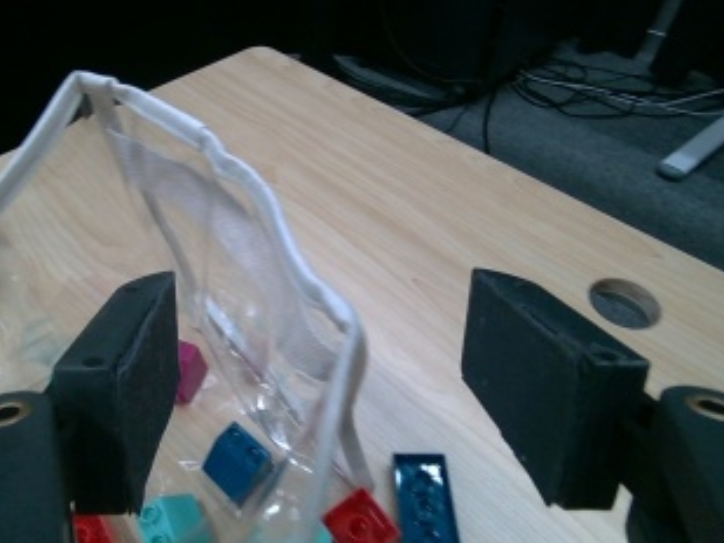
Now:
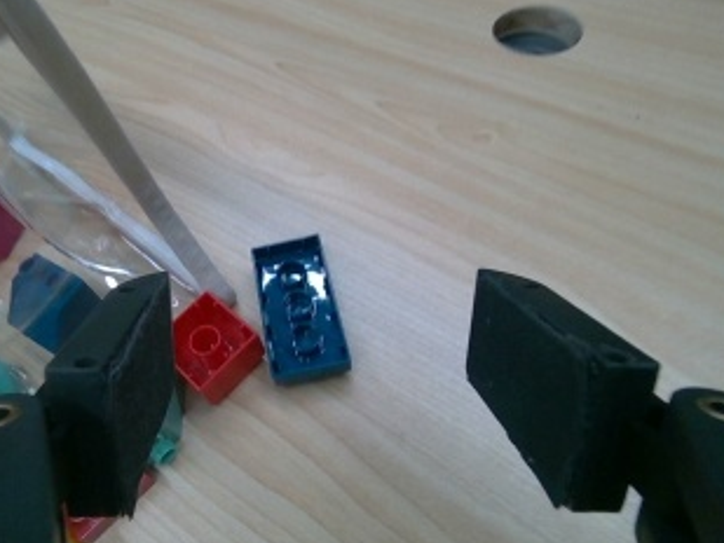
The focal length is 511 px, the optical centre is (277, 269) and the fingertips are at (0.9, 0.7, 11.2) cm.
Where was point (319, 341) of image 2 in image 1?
out of view
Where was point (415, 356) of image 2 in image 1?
out of view
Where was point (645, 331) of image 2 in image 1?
out of view
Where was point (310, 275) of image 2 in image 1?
[436, 485]
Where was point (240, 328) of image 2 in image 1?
[383, 521]
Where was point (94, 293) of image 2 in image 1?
[271, 461]
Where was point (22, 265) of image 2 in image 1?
[225, 431]
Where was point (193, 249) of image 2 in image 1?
[357, 451]
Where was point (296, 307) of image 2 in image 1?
[424, 511]
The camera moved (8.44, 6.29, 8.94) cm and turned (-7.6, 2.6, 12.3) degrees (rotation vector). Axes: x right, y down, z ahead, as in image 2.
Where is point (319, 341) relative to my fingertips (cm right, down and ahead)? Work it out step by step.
Match in image 1: out of view, so can't triangulate
Depth by eye: about 20.4 cm
Right of the camera = (x - centre x) * depth / focal length = (319 - 277) * 20.4 / 511 = 1.7 cm
Down from the camera = (y - centre y) * depth / focal length = (341 - 269) * 20.4 / 511 = 2.9 cm
Offset = (right, down, depth) - fingertips = (1.7, 2.9, 20.4) - (0.9, 0.7, 11.2) = (0.8, 2.2, 9.2) cm
Between the fingers? no
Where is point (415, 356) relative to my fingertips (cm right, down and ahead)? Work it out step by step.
Match in image 1: out of view, so can't triangulate
Depth by eye: about 20.6 cm
Right of the camera = (x - centre x) * depth / focal length = (415 - 277) * 20.6 / 511 = 5.6 cm
Down from the camera = (y - centre y) * depth / focal length = (356 - 269) * 20.6 / 511 = 3.5 cm
Offset = (right, down, depth) - fingertips = (5.6, 3.5, 20.6) - (0.9, 0.7, 11.2) = (4.7, 2.8, 9.4) cm
Between the fingers? no
